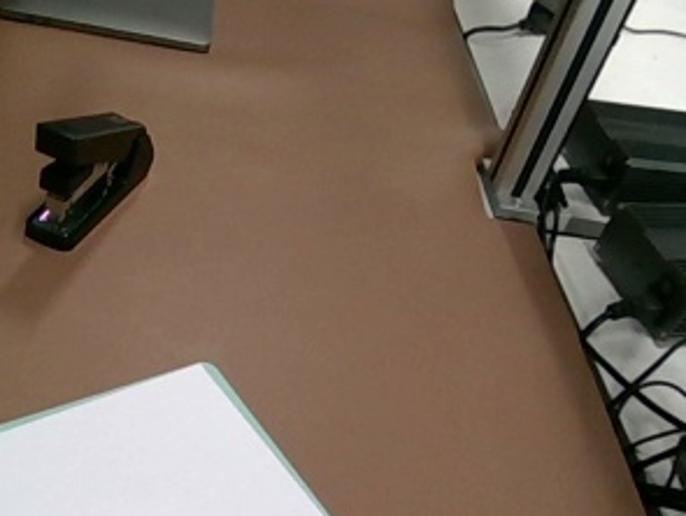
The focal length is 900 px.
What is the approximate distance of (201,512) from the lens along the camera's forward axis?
49.3 centimetres

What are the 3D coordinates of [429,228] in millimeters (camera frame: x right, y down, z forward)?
(72, -23, 788)

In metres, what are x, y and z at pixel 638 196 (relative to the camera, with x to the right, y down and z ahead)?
(0.274, -0.054, 0.879)

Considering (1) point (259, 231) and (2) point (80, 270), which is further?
(1) point (259, 231)

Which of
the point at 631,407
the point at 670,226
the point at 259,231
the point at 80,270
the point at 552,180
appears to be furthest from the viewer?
the point at 552,180

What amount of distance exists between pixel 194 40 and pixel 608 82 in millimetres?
519

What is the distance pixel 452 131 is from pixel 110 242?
1.339 ft

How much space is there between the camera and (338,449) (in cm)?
56.1

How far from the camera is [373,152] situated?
0.86 meters

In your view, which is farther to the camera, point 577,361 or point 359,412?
point 577,361

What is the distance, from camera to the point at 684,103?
45.75 inches

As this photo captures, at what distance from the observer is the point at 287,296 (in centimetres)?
66.7

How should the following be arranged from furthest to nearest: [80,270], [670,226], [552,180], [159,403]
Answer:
[552,180]
[670,226]
[80,270]
[159,403]

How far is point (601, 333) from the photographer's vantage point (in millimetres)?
739

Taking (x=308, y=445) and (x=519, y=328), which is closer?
(x=308, y=445)

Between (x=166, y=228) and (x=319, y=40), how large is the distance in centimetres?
40.9

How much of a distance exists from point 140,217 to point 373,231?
19.3 cm

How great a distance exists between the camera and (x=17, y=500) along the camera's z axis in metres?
0.47

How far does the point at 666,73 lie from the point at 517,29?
20.1 centimetres

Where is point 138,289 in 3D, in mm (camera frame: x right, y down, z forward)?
(-145, 22, 629)

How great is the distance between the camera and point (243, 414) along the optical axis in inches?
22.09

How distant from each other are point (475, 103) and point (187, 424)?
1.906ft

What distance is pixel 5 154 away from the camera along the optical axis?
0.71 m
